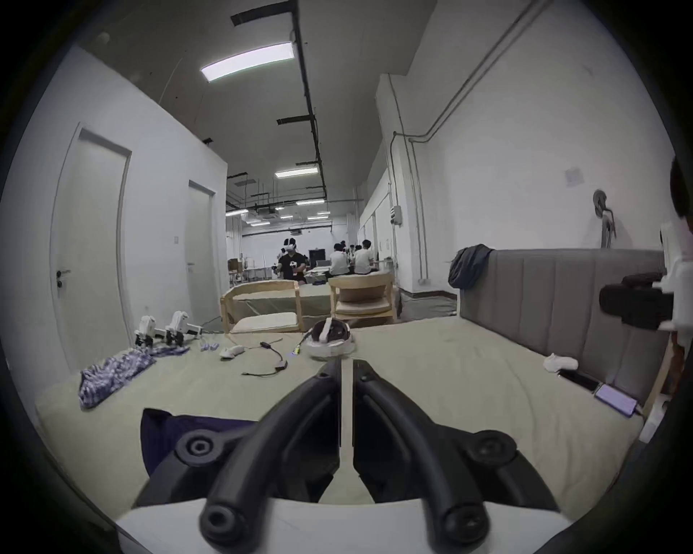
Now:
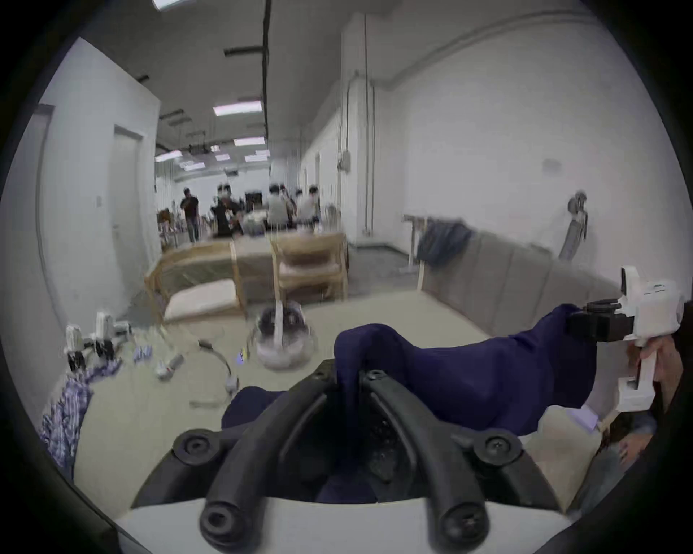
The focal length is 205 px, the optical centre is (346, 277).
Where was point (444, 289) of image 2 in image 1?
[477, 311]
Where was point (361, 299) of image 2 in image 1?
[402, 323]
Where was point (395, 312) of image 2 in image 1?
[430, 331]
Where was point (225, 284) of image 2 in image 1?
[288, 314]
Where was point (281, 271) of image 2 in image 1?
[337, 307]
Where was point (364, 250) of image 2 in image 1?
[420, 297]
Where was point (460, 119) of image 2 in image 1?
[489, 158]
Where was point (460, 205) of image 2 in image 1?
[503, 242]
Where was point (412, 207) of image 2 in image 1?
hidden
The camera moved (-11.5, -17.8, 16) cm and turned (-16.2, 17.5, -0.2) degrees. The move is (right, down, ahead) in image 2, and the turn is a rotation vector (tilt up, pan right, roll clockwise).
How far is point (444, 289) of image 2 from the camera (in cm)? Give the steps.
Match in image 1: (477, 311)
Lens distortion: too large to triangulate
Estimated depth ≈ 92.8 cm
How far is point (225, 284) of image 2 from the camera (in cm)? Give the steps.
Match in image 1: (288, 314)
Lens distortion: too large to triangulate
Estimated depth ≈ 122.5 cm
